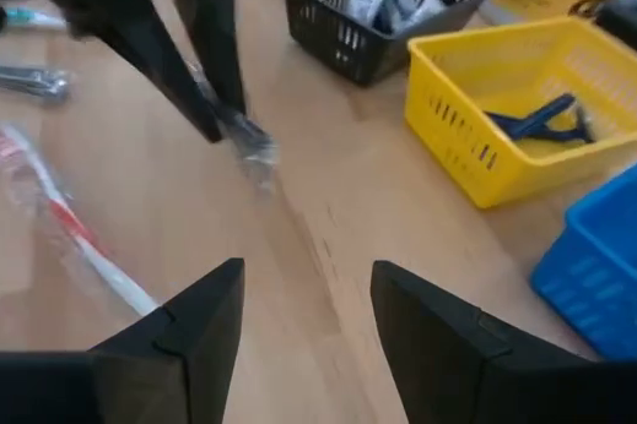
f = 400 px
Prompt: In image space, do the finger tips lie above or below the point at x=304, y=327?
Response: above

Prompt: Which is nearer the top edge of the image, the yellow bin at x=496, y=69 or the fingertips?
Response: the yellow bin at x=496, y=69

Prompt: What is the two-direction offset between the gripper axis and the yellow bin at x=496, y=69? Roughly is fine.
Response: 148 mm right, 48 mm up

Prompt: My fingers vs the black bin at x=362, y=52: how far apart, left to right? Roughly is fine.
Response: 48 mm right

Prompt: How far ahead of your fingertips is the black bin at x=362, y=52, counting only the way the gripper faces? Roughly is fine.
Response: 204 mm

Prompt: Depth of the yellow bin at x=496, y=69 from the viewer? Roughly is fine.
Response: 290 mm

